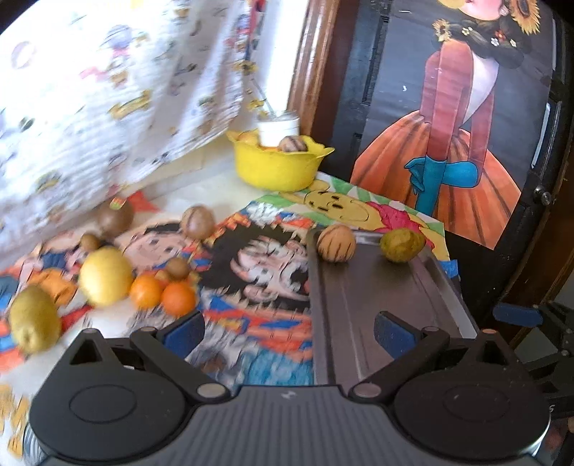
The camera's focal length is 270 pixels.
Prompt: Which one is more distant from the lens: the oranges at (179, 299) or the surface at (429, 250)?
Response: The surface at (429, 250)

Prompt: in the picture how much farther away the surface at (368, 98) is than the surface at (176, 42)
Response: Approx. 44.2 centimeters

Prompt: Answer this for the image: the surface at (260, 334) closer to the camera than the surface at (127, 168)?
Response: Yep

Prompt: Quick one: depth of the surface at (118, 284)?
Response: Approx. 20.5 centimeters

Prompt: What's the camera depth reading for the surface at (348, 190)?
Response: Approx. 60.7 centimeters

